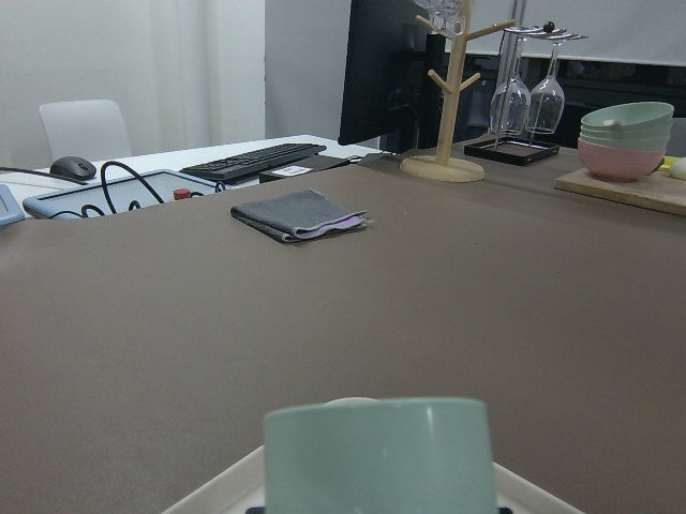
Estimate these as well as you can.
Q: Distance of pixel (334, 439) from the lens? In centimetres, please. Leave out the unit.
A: 10.9
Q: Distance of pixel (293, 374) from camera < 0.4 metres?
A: yes
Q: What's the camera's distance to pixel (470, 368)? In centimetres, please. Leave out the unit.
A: 34.0
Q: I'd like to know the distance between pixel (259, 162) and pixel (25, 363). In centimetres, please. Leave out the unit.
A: 91.8
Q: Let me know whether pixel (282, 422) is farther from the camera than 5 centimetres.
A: yes
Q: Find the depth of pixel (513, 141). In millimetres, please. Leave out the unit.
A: 1161
